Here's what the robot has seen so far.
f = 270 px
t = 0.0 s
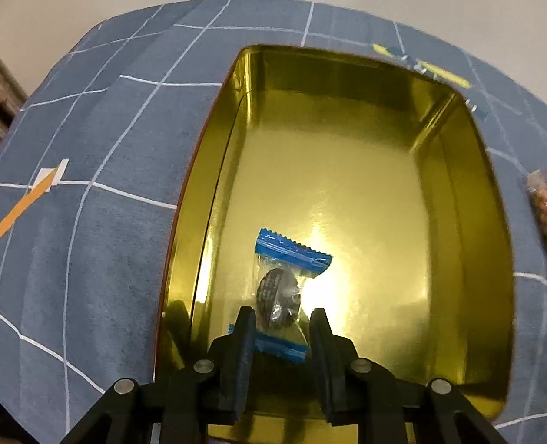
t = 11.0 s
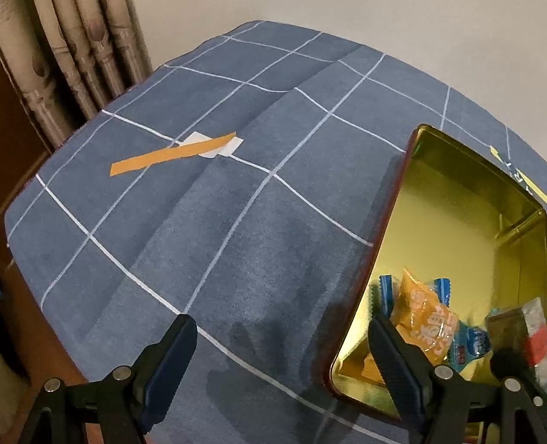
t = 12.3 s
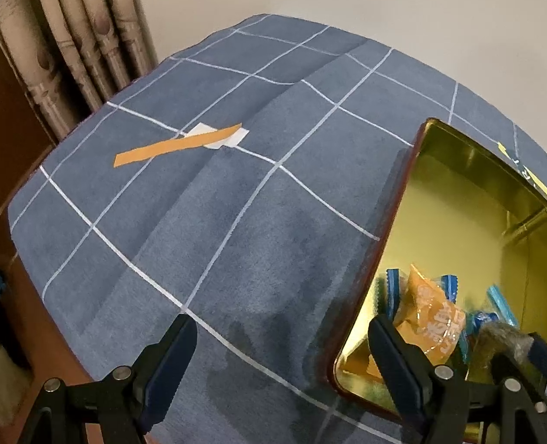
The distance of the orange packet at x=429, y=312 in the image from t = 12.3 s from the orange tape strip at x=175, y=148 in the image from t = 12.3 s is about 25.0 cm.
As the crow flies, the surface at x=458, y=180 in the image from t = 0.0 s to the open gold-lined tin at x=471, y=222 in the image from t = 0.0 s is 3.7 cm.
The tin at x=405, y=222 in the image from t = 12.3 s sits 20.0 cm from the camera.
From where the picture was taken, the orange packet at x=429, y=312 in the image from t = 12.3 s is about 13.2 cm away.
